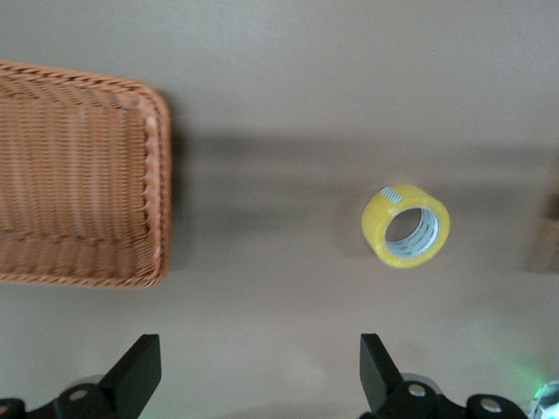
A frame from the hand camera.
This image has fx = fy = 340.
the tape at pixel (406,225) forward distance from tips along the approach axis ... 34 cm
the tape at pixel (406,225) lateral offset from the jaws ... right 19 cm
